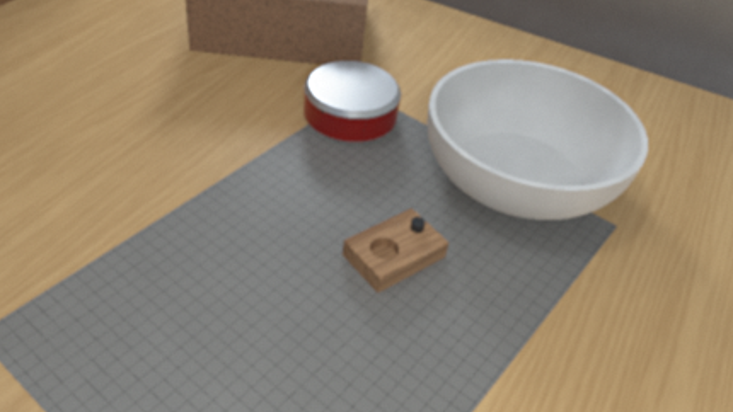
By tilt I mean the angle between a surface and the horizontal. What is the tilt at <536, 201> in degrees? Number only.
82
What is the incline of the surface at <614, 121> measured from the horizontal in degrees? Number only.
81
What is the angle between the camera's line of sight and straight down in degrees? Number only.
47
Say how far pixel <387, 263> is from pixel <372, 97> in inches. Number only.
6.7
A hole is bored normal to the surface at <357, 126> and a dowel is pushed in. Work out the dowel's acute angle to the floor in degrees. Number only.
0
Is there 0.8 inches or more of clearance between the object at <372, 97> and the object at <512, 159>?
yes
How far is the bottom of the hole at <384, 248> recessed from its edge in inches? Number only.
0.3
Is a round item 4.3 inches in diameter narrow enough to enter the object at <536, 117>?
yes
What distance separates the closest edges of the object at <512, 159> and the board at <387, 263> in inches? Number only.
1.6
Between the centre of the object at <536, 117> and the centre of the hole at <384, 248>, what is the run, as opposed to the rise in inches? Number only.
6.4
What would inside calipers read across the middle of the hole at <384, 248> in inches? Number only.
0.8
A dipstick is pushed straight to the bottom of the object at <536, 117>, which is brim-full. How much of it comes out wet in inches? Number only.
2.2
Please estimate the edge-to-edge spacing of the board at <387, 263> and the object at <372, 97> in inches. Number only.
3.8
